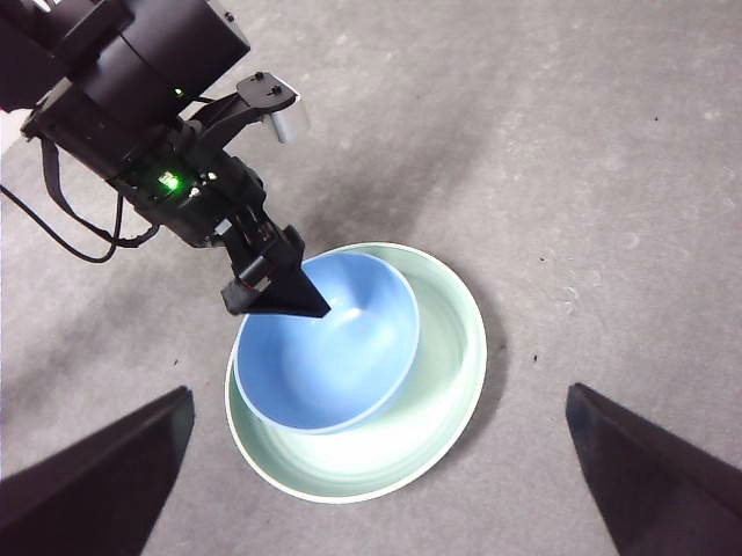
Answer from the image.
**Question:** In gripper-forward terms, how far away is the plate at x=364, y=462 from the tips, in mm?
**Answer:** around 187 millimeters

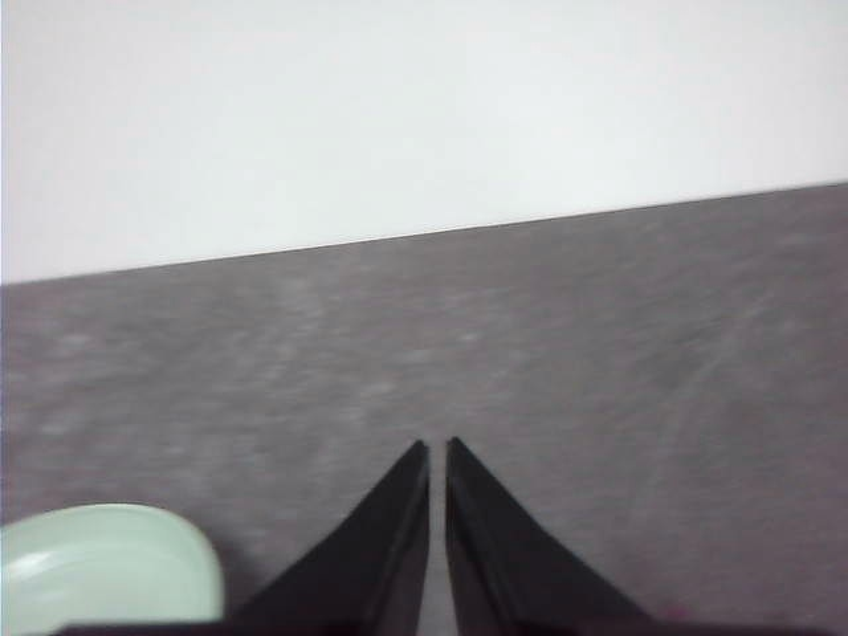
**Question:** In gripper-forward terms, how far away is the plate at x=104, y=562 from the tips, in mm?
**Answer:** around 139 millimeters

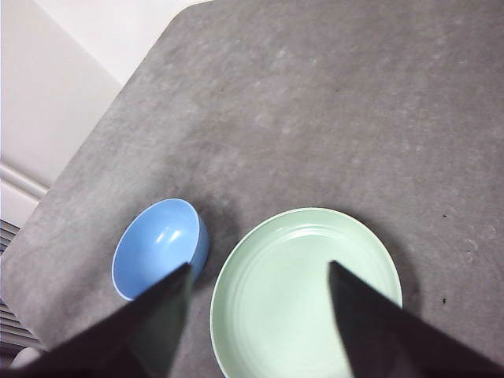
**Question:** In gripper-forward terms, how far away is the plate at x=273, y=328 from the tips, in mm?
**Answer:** around 182 millimeters

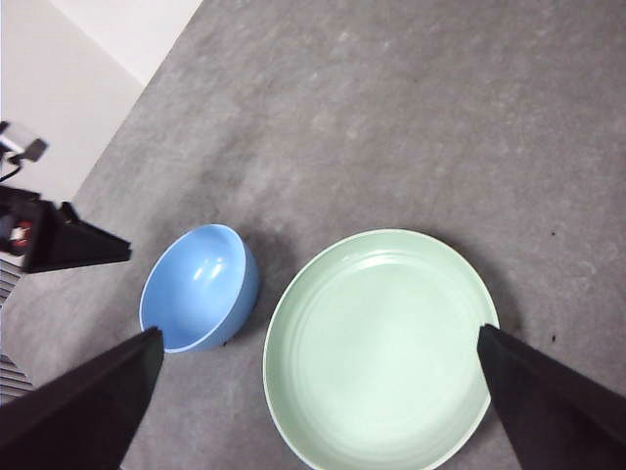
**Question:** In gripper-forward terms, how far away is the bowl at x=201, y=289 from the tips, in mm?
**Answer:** around 339 millimeters

